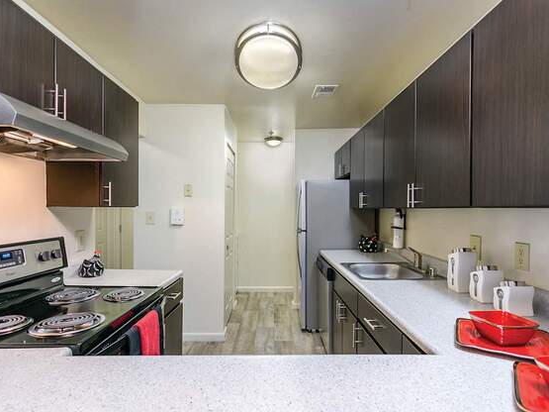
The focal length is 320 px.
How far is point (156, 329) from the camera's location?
1550mm

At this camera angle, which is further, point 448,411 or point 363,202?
point 363,202

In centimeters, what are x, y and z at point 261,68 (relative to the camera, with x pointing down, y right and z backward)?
(-83, -8, -195)

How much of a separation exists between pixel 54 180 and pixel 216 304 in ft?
6.49

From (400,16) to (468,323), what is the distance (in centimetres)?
156

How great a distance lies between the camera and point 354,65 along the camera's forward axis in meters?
2.38

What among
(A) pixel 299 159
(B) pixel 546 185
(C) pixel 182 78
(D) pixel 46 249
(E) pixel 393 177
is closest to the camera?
(B) pixel 546 185

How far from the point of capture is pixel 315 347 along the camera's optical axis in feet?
10.4

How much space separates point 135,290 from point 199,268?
1.60 metres

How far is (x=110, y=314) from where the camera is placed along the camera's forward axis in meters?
1.38

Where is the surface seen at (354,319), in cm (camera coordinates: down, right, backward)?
(72, 51, -207)

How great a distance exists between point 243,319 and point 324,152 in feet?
7.69

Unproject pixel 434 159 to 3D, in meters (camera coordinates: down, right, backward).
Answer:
(-0.22, 0.78, -1.58)

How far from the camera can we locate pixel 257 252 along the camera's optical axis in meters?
5.20

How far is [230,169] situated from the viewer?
4067mm

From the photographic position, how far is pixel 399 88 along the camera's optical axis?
2781mm

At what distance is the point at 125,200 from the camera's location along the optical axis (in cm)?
214

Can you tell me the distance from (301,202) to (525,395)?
2837 millimetres

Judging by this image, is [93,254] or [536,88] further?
[93,254]

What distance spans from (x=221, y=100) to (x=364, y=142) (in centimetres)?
142

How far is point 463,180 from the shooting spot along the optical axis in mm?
1350

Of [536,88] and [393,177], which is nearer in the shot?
[536,88]

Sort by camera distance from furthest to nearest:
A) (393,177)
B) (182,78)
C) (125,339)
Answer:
(182,78)
(393,177)
(125,339)
